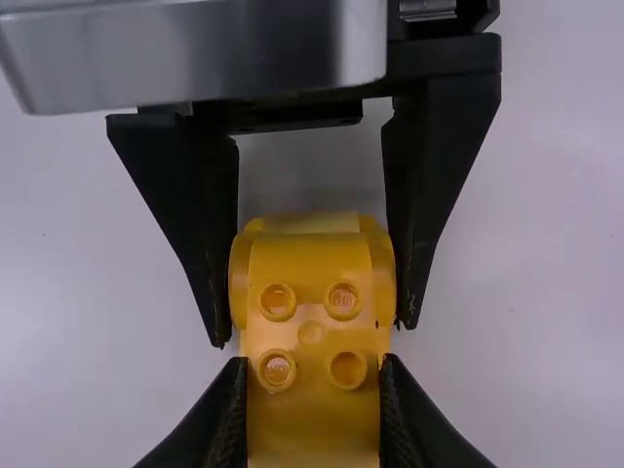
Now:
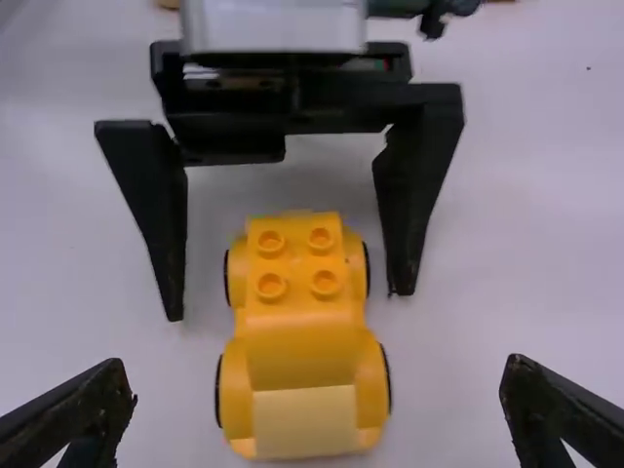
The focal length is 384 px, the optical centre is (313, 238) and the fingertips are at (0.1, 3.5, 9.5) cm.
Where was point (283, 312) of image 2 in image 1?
[294, 406]
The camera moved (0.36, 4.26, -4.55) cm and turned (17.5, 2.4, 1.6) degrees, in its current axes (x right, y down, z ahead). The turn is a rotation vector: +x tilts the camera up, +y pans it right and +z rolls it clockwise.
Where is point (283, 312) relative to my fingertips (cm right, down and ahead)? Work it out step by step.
Same point in image 1: (294, 406)
Lens distortion: small
Corrected for the turn = (294, 406) rotated by (-17.5, -2.4, -1.6) degrees = (279, 575)
Parallax in y = 575 - 312 = 263 px
Pixels from centre = 575 - 238 = 337 px
Depth = (focal length · move down - pixels from centre · move ahead) / parallax = (384 · 4.26 - 337 · (-4.55)) / 263 = (1635.84 - (-1533.35)) / 263 = 3169.19 / 263 = 12.1 cm
Right of the camera = (x - centre x) · depth / focal length = (283 - 313) · 12.1 / 384 = -0.9 cm
Down from the camera = (y - centre y) · depth / focal length = (312 - 238) · 12.1 / 384 = 2.3 cm
Offset = (right, down, depth) - fingertips = (-0.9, 2.3, 12.1) - (0.1, 3.5, 9.5) = (-1.0, -1.2, 2.6) cm
Would closing now pinch that exact spot? no
